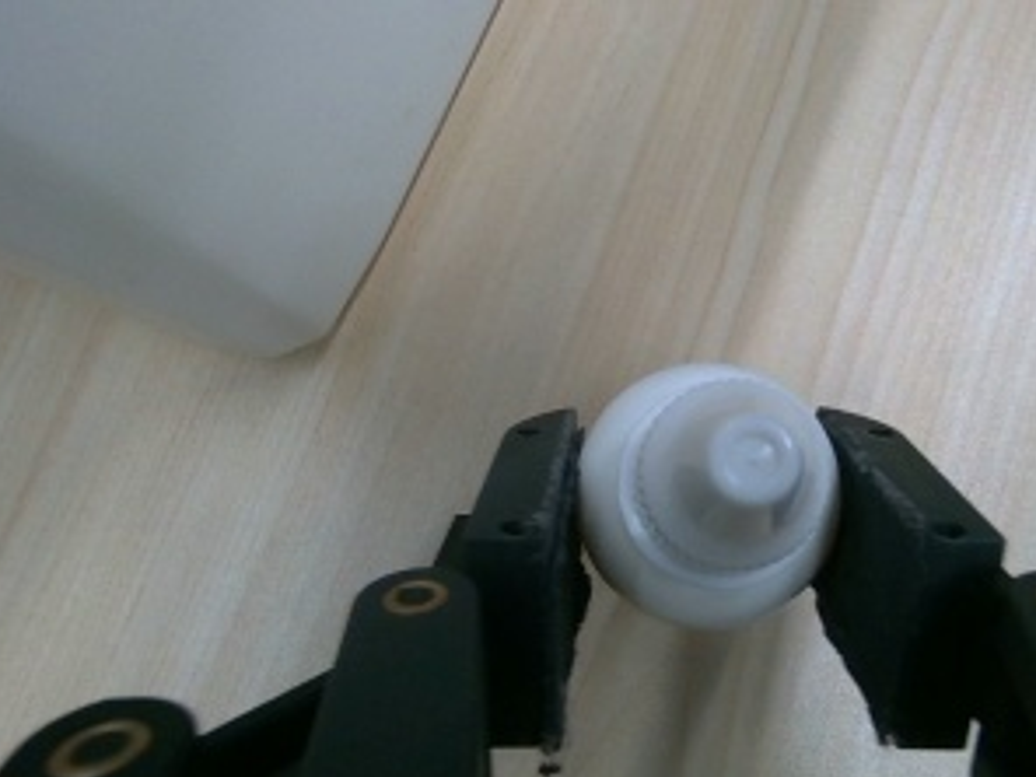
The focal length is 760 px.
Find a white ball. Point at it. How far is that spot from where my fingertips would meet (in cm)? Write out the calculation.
Where the fingertips would meet: pixel (699, 463), depth ≈ 11.2 cm
White ball: pixel (712, 495), depth ≈ 7.8 cm
Forward = object depth − fingertip depth = 7.8 − 11.2 = -3.4 cm
Right of the fingertips ≈ -0.2 cm
Down from the fingertips ≈ 0.1 cm
Straight-line distance = √(forward² + right² + down²) = √((-3.4)² + (-0.2)² + 0.1²) = 3.4 cm
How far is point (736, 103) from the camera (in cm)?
14.9
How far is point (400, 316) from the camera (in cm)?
14.3
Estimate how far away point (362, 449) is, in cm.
13.9
